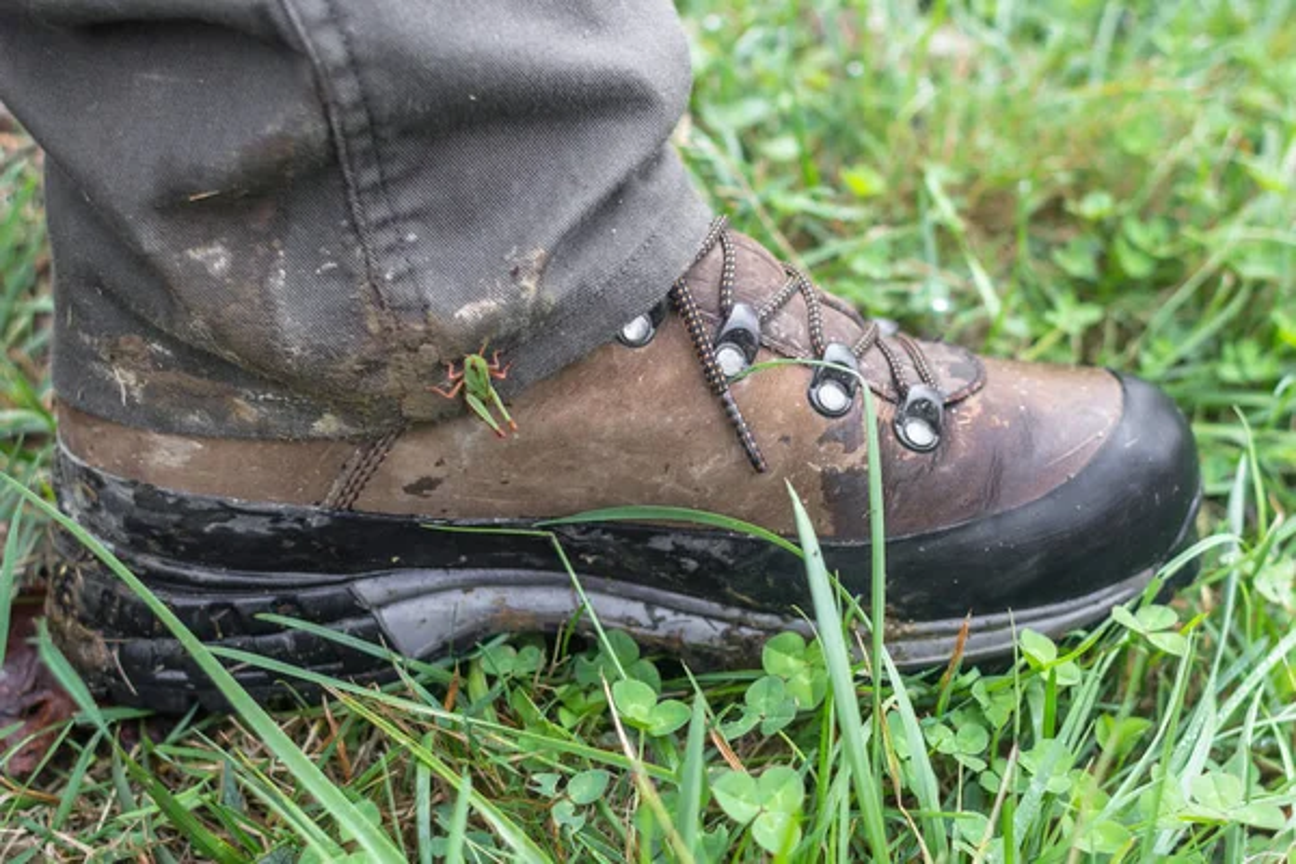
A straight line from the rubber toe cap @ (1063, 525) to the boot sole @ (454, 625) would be 17 cm long.
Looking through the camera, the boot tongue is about 47 cm away.
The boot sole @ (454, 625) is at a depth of 48 cm.
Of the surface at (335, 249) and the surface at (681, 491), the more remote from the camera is the surface at (681, 491).
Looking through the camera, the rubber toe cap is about 48 cm away.
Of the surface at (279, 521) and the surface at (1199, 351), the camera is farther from the surface at (1199, 351).
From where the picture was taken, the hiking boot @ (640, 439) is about 45 cm away.
